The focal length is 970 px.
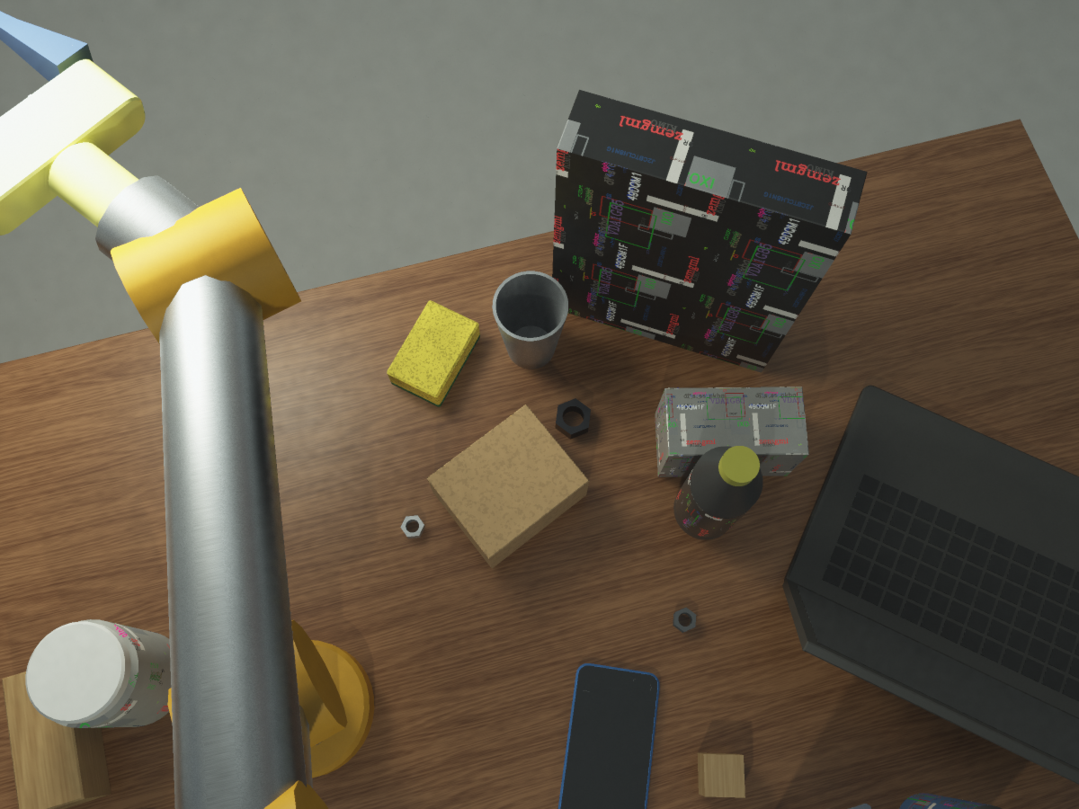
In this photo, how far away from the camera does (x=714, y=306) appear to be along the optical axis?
2.847 feet

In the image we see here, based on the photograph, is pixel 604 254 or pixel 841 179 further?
pixel 604 254

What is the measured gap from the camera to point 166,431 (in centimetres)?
60.2

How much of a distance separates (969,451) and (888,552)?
0.432 ft

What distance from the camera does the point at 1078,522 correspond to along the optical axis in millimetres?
913

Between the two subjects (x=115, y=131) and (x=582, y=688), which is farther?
(x=582, y=688)

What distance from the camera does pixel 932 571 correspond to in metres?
0.897

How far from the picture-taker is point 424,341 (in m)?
0.945

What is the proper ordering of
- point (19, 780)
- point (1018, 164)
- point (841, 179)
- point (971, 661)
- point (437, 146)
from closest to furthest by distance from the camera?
point (841, 179), point (19, 780), point (971, 661), point (1018, 164), point (437, 146)

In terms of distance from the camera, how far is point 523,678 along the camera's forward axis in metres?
0.879

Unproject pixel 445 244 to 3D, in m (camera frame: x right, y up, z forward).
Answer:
(-0.184, 0.313, 1.907)

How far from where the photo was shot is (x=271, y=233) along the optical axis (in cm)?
191.3

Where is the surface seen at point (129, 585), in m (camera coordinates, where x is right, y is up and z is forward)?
(-0.381, -0.168, 0.904)

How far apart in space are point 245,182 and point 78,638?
1.365 m

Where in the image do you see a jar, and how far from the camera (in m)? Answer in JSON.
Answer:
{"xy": [100, 675], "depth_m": 0.749}

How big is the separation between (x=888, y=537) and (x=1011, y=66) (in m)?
1.553

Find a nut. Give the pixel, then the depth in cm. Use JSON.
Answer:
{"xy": [679, 625], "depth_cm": 88.4}

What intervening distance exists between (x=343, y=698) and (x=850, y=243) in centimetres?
67.3

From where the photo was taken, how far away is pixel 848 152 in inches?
77.72
